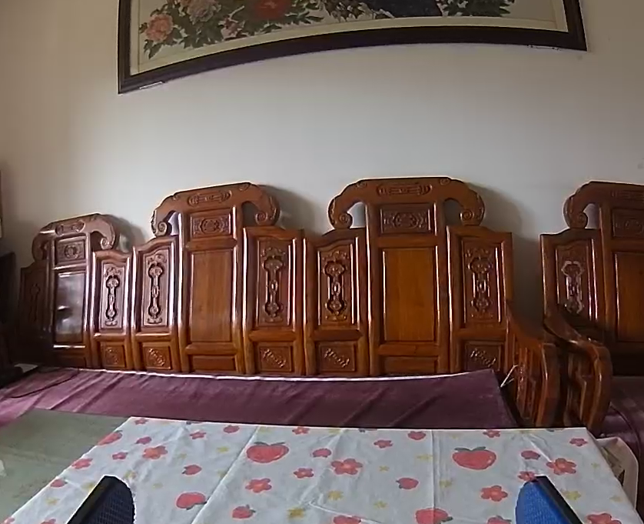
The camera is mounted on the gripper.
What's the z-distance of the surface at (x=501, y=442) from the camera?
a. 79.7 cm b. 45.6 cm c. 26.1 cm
a.
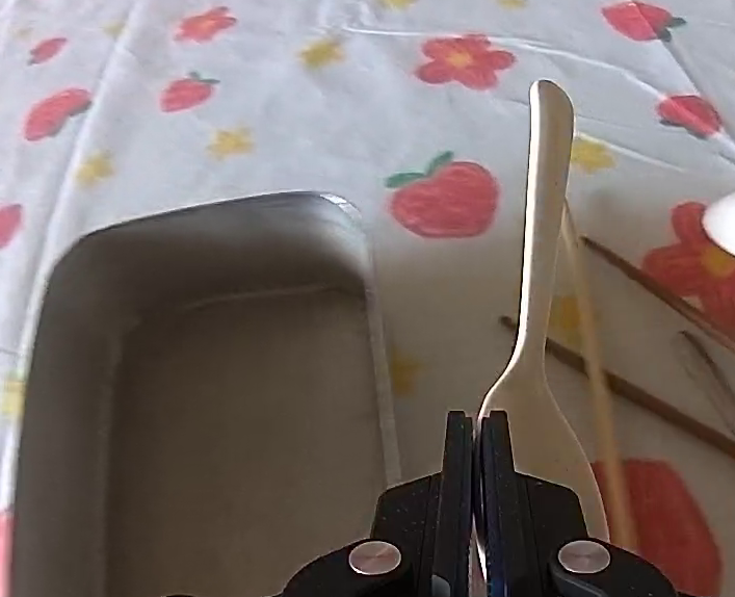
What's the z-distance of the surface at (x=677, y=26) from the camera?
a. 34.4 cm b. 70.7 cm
a.
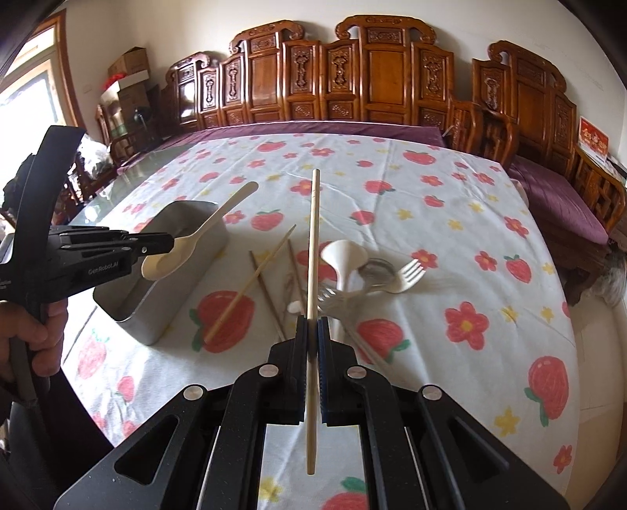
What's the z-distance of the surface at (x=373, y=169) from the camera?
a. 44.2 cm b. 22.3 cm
a.
